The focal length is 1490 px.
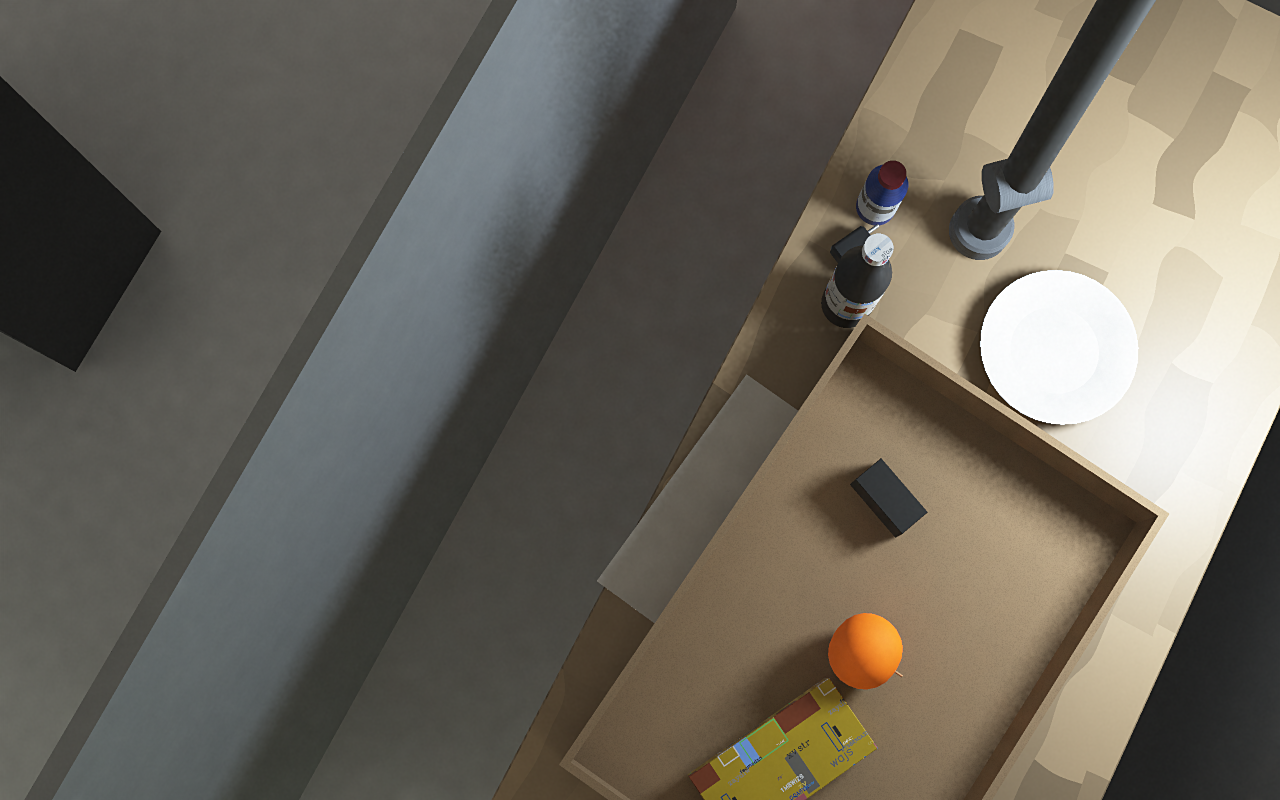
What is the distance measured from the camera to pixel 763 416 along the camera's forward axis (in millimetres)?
1734

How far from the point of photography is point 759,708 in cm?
167.2

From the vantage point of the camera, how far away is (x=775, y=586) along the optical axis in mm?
1697

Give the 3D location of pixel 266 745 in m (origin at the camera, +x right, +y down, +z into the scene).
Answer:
(-0.476, 0.441, 1.905)

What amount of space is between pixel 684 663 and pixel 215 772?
0.553 metres

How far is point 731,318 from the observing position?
8.161ft

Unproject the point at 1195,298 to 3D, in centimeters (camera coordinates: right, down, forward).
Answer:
(65.7, -12.0, 176.7)

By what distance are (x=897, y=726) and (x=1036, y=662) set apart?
0.571 ft

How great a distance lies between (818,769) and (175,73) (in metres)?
1.668

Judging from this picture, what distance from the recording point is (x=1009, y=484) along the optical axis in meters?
1.721

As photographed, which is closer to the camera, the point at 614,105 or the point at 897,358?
the point at 897,358

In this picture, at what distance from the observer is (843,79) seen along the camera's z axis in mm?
2567

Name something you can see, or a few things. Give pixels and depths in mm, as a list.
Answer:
- plate (1059, 347): 1750 mm
- bottle (882, 193): 1688 mm

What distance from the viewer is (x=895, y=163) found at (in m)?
1.669

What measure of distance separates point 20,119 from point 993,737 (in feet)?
4.729

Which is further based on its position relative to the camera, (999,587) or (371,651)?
(371,651)

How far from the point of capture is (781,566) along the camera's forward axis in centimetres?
170.1

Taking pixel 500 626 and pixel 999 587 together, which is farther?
pixel 500 626
